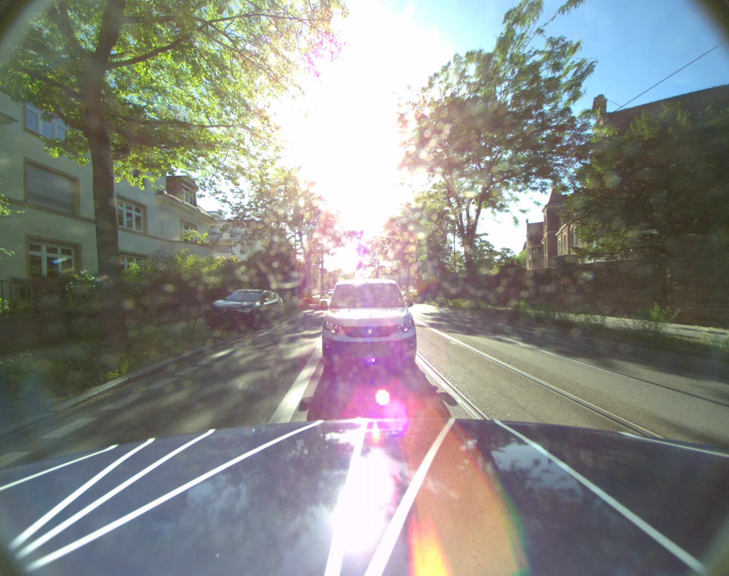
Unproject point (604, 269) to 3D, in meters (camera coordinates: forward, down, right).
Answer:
(10.59, -0.90, 9.88)

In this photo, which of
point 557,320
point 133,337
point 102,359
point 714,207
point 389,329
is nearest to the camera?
point 389,329

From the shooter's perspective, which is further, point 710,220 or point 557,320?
point 710,220

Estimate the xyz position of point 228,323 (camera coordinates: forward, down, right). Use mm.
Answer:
(9504, 1210, -5105)

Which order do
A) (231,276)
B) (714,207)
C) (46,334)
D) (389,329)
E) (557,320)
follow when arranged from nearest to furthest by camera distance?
1. (389,329)
2. (46,334)
3. (557,320)
4. (714,207)
5. (231,276)

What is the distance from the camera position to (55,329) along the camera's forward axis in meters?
7.06

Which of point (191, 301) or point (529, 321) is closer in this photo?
point (529, 321)

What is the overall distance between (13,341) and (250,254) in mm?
28382

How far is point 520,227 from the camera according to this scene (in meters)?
16.9

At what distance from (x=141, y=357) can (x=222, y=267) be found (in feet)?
51.7

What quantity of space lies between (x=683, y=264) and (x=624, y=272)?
184 centimetres

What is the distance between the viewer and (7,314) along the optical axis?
6.49 metres

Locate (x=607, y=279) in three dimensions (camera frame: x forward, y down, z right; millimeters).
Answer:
(10465, -441, 9876)

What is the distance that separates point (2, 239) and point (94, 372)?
35.1 feet

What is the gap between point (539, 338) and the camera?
30.8 ft

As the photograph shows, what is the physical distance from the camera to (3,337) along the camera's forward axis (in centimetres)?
600

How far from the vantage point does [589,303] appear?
37.2 ft

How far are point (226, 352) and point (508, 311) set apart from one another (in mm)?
11196

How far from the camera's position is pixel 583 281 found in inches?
457

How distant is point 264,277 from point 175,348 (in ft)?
71.6

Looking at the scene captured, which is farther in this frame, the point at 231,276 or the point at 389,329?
the point at 231,276

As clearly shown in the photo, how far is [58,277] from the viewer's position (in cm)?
1142

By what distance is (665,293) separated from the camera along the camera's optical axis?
857cm
